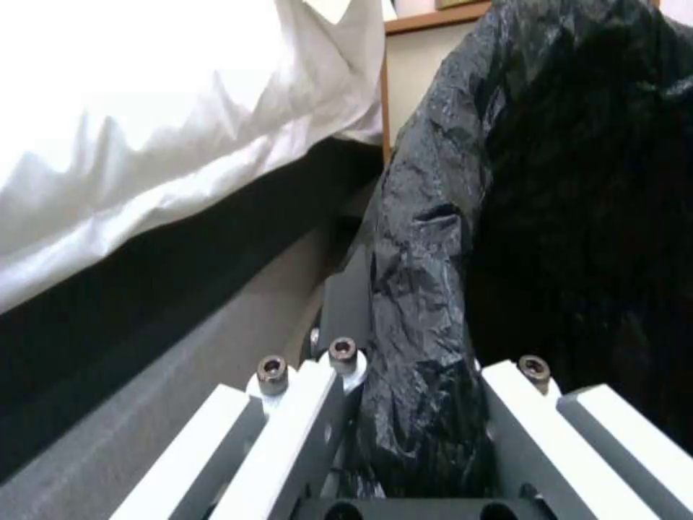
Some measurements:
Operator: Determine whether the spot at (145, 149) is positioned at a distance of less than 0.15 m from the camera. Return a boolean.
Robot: false
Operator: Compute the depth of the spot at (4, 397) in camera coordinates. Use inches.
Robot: 10.3 in
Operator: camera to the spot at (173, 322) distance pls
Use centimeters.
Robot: 39.1 cm
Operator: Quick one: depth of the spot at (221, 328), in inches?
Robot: 18.3 in
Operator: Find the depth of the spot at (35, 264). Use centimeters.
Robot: 24.0 cm
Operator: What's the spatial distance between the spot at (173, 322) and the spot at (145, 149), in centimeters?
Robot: 15.8 cm
